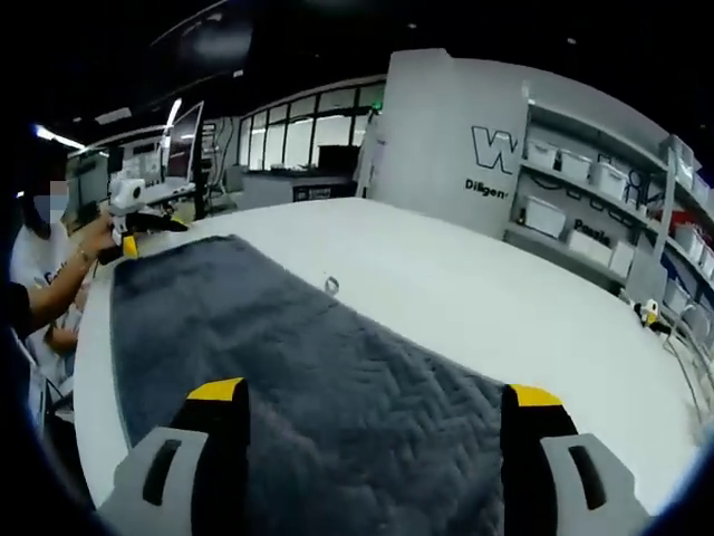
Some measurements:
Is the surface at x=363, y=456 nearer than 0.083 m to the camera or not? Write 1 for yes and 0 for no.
0

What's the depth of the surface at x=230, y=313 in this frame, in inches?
10.4

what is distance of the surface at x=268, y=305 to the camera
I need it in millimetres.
293

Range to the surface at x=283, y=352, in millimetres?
228

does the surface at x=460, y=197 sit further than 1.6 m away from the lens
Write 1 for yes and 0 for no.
1

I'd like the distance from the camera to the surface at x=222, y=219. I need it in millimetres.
637

